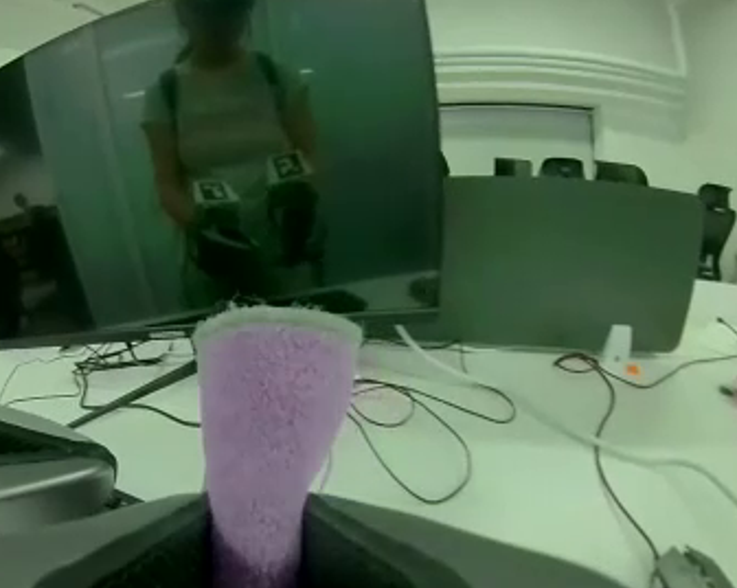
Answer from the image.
<question>dist pixel (x=365, y=178) to pixel (x=273, y=281)?
[A] 3.4 in
[B] 8.5 in
[C] 13.3 in
[D] 5.4 in</question>
<answer>D</answer>
<question>Tell me how far into the scene pixel (x=141, y=75) sits, measured from the camera.
[A] 89.3 in
[B] 20.1 in
[C] 9.5 in
[D] 42.4 in</question>
<answer>C</answer>
<question>Find the distance between pixel (x=273, y=281) and the camera.
[A] 6.0 in
[B] 28.6 in
[C] 62.3 in
[D] 13.1 in</question>
<answer>D</answer>
